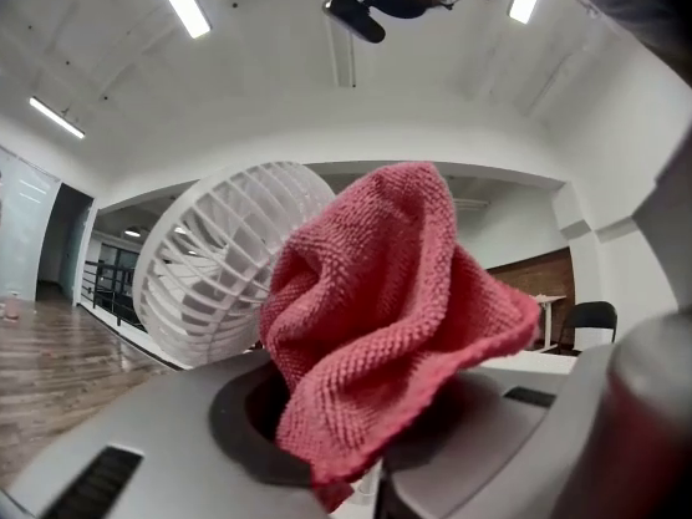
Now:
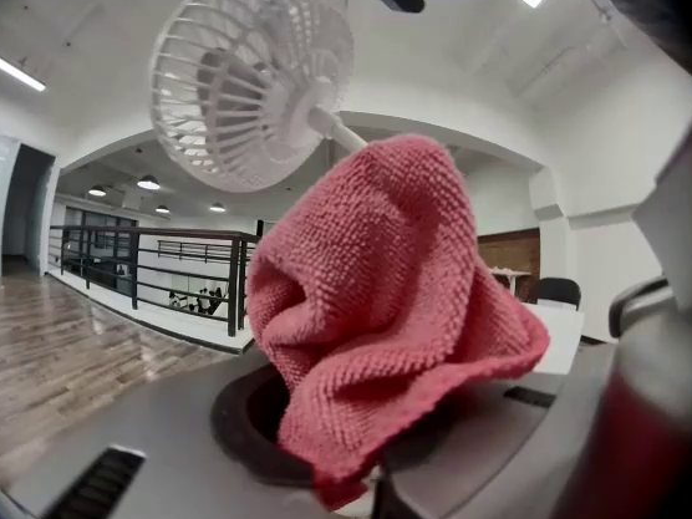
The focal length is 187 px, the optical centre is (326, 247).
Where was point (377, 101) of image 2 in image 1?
[389, 146]
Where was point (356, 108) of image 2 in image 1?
[370, 156]
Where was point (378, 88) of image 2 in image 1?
[389, 133]
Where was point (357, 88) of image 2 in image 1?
[369, 136]
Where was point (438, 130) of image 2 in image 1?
[453, 166]
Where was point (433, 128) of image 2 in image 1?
[447, 165]
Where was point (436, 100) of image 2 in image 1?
[446, 135]
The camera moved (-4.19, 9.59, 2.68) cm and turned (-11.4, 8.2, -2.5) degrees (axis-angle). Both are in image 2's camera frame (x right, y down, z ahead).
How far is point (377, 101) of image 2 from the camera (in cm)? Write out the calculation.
Match in image 1: (389, 146)
Lens distortion: too large to triangulate
Estimated depth ≈ 145.0 cm
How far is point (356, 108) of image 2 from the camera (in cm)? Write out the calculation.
Match in image 1: (370, 156)
Lens distortion: too large to triangulate
Estimated depth ≈ 144.1 cm
